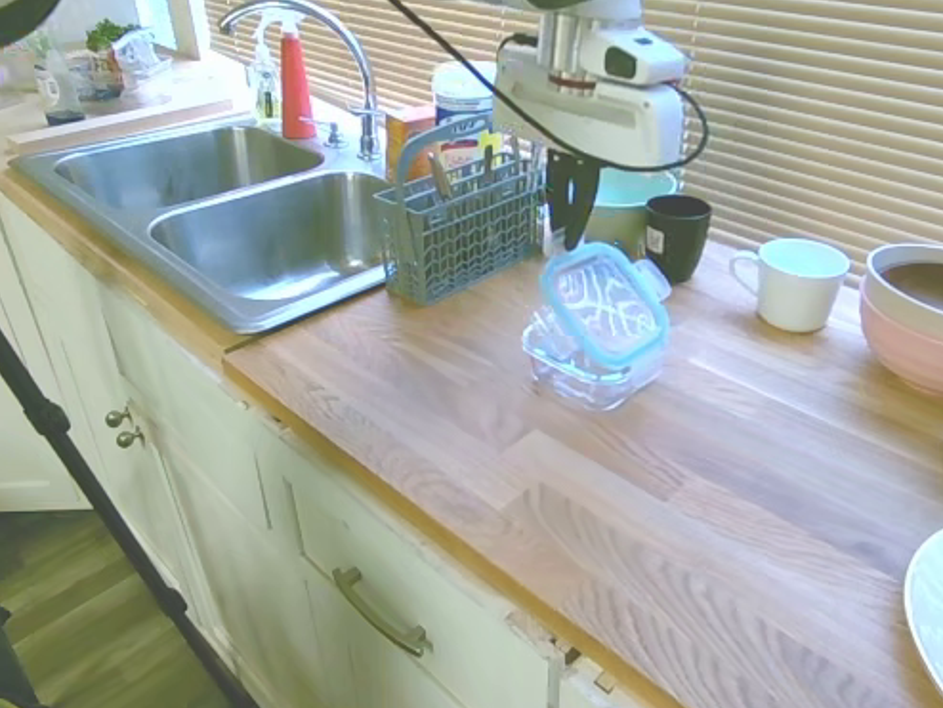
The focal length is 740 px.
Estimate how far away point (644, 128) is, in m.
0.624
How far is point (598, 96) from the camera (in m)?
0.648
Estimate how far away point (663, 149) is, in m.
0.620
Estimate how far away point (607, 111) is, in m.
0.646
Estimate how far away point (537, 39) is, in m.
0.685
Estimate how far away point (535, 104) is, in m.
0.695
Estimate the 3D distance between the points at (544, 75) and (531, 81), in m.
0.020
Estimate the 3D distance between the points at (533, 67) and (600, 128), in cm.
9.0
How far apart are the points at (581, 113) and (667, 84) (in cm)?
8.3
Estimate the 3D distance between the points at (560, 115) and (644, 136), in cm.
9.2
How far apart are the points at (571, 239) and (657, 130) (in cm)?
15.4
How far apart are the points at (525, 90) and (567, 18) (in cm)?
10.3
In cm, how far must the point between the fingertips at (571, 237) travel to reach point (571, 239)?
1.5
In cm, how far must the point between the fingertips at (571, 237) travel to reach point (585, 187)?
6.4
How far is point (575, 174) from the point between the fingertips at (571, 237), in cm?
7.1
